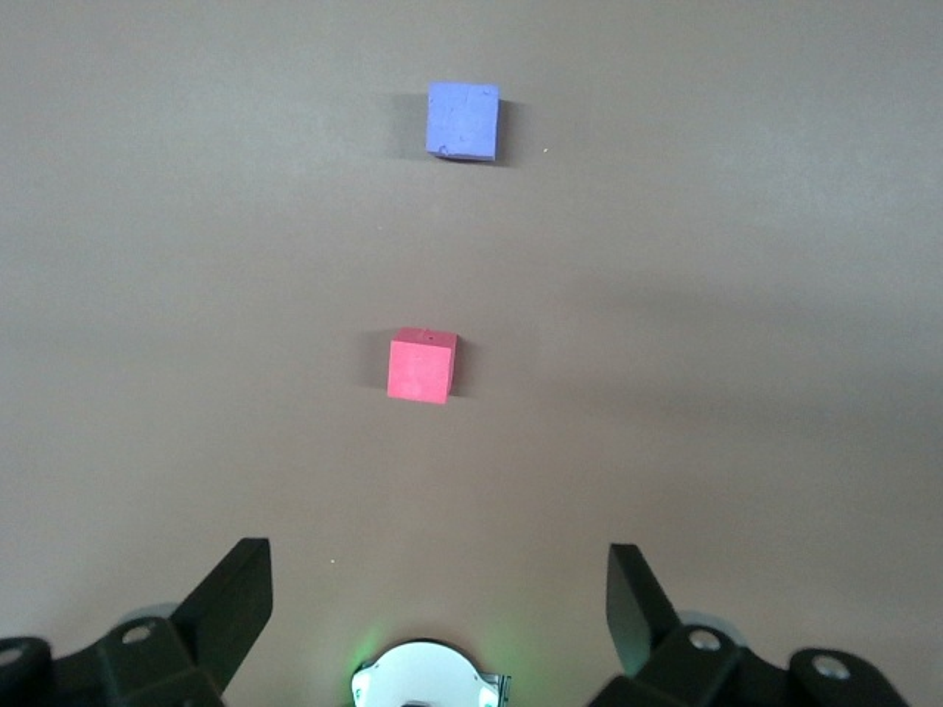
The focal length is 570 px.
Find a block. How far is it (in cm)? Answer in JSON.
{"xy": [463, 109], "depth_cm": 50.1}
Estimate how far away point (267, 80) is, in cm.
55.6
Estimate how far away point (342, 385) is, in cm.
63.6
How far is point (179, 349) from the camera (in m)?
0.64
